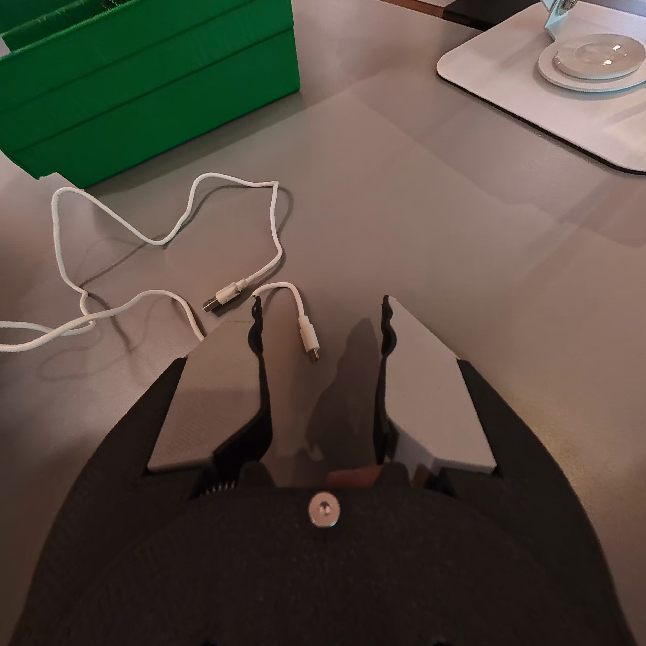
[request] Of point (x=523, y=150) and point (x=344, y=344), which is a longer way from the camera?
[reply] Point (x=523, y=150)
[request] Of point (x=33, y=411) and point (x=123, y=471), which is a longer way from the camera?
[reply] Point (x=33, y=411)
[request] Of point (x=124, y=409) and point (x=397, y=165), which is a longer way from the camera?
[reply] Point (x=397, y=165)
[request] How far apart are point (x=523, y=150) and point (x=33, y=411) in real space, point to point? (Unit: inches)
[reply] 16 inches
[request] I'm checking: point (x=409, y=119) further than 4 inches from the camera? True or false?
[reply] True
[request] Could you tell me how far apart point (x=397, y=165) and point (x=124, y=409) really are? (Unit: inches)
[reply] 11 inches
